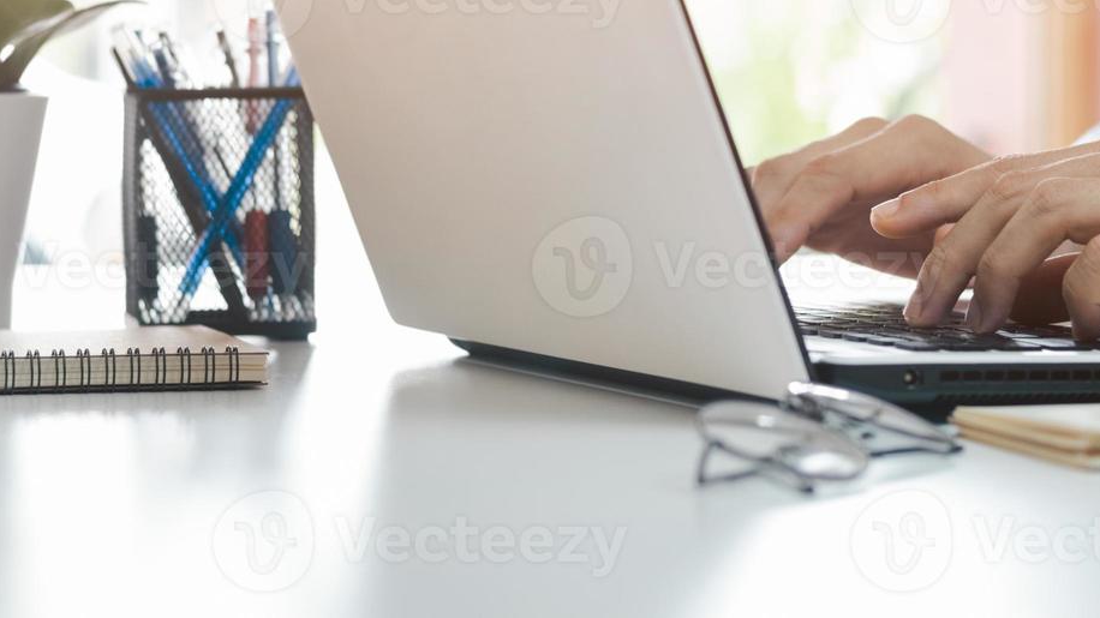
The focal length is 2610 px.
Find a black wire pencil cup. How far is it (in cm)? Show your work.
Position in the image: (219, 201)
Edges: (166, 42), (255, 335)
Size in the image = sqrt((255 - 166)**2 + (335 - 42)**2) = 306 px
Actual size ~ 12.8 cm
Depth = focal length * actual size / size in the image = 2610 * 12.8 / 306 = 109.2 cm
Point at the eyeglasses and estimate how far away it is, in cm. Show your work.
Position in the image: (812, 435)
Edges: (703, 442), (950, 429)
Size in the image = sqrt((950 - 703)**2 + (442 - 429)**2) = 247 px
Actual size ~ 7.3 cm
Depth = focal length * actual size / size in the image = 2610 * 7.3 / 247 = 77.1 cm
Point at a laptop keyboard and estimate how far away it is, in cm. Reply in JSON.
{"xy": [957, 336], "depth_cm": 90.5}
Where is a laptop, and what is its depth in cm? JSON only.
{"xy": [575, 89], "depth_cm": 84.1}
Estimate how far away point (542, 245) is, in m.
0.901
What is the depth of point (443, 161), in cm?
93.2
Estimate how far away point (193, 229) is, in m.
1.089
